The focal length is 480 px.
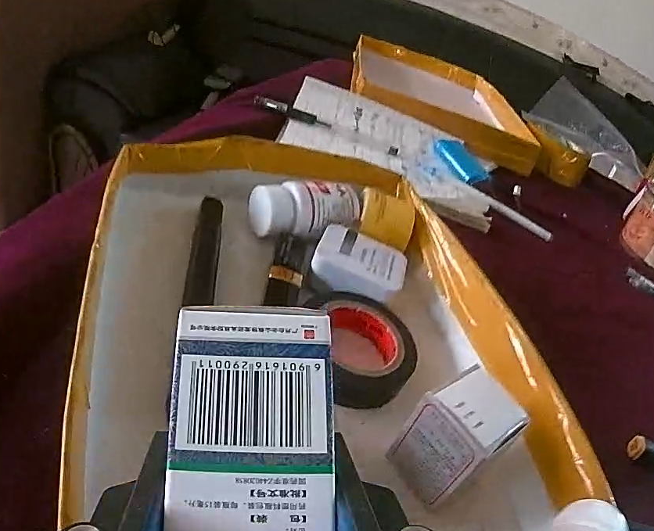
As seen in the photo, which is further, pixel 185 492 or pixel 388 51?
pixel 388 51

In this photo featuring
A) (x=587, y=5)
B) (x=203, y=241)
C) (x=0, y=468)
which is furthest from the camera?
(x=587, y=5)

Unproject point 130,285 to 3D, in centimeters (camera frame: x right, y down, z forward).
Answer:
(-9.1, 0.8, 21.0)

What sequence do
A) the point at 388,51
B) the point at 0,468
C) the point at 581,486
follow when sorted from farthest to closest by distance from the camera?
1. the point at 388,51
2. the point at 581,486
3. the point at 0,468

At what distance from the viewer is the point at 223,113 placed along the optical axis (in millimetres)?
421

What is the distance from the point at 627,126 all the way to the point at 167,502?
71.15 inches

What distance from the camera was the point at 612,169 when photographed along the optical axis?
1.169 meters

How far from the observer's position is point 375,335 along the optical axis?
23.8 cm

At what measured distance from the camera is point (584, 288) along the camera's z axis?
1.256 feet

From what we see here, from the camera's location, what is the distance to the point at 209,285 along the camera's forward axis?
0.223 m

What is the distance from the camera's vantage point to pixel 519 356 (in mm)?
213

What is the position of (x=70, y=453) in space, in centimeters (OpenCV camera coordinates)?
(-7.0, 5.2, 11.2)

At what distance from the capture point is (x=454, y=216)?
39.2 cm

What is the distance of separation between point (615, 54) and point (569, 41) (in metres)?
0.193

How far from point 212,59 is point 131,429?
5.187 feet

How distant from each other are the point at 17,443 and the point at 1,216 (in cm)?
135.2

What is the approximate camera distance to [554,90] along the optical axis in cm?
136.2

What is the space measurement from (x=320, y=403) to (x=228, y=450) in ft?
0.072

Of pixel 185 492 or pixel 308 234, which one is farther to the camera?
pixel 308 234

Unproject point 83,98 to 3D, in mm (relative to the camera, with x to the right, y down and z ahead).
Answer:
(-632, -472, 1120)

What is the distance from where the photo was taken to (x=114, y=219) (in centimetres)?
22.9

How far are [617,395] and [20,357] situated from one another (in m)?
0.356
